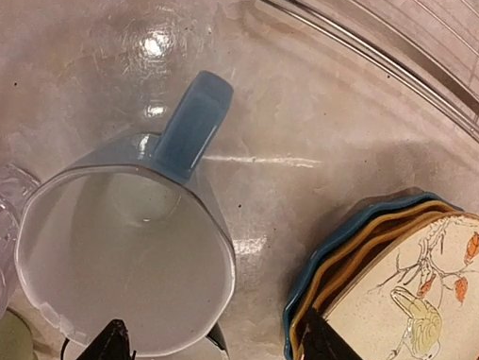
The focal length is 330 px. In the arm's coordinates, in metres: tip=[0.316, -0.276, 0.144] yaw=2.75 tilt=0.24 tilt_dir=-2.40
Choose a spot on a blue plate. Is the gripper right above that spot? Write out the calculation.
Blue plate: pixel (346, 231)
Going straight down, the gripper lands at: (208, 286)
Offset right in the picture ≈ 0.103 m
Offset up in the picture ≈ -0.024 m, after correcting for the viewing angle (in raw pixels, the point is above the landing spot)
Picture right, in the arm's axes = (cos(yaw), sin(yaw)) = (cos(2.75), sin(2.75)) = (-0.924, 0.382)
Picture up, in the arm's axes = (-sin(yaw), cos(yaw)) = (-0.382, -0.924)
Move = offset right × picture right + offset up × picture up = 0.103 × (-0.924, 0.382) + (-0.024) × (-0.382, -0.924) = (-0.086, 0.062) m
Target = tip + move = (0.316, -0.276) + (-0.086, 0.062) = (0.230, -0.214) m
Distance to move = √((-0.086)² + 0.062²) = 0.106 m
Lined up (within 0.02 m)? 0.106 ≥ 0.02, so no
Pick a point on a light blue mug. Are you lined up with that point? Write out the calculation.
Light blue mug: pixel (159, 248)
Going straight down, the gripper lands at: (208, 286)
Offset right in the picture ≈ -0.021 m
Offset up in the picture ≈ -0.014 m, after correcting for the viewing angle (in raw pixels, the point is above the landing spot)
Picture right, in the arm's axes = (cos(yaw), sin(yaw)) = (cos(2.75), sin(2.75)) = (-0.924, 0.382)
Picture up, in the arm's axes = (-sin(yaw), cos(yaw)) = (-0.382, -0.924)
Move = offset right × picture right + offset up × picture up = -0.021 × (-0.924, 0.382) + (-0.014) × (-0.382, -0.924) = (0.025, 0.005) m
Target = tip + move = (0.316, -0.276) + (0.025, 0.005) = (0.341, -0.271) m
Distance to move = √(0.025² + 0.005²) = 0.025 m
Lined up (within 0.02 m)? 0.025 ≥ 0.02, so no
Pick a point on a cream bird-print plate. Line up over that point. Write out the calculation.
Cream bird-print plate: pixel (420, 314)
Going straight down, the gripper lands at: (208, 286)
Offset right in the picture ≈ 0.167 m
Offset up in the picture ≈ -0.090 m
Picture right, in the arm's axes = (cos(yaw), sin(yaw)) = (cos(2.75), sin(2.75)) = (-0.924, 0.382)
Picture up, in the arm's axes = (-sin(yaw), cos(yaw)) = (-0.382, -0.924)
Move = offset right × picture right + offset up × picture up = 0.167 × (-0.924, 0.382) + (-0.090) × (-0.382, -0.924) = (-0.120, 0.147) m
Target = tip + move = (0.316, -0.276) + (-0.120, 0.147) = (0.196, -0.129) m
Distance to move = √((-0.120)² + 0.147²) = 0.190 m
Lined up to begin with (within 0.02 m)? 0.190 ≥ 0.02, so no
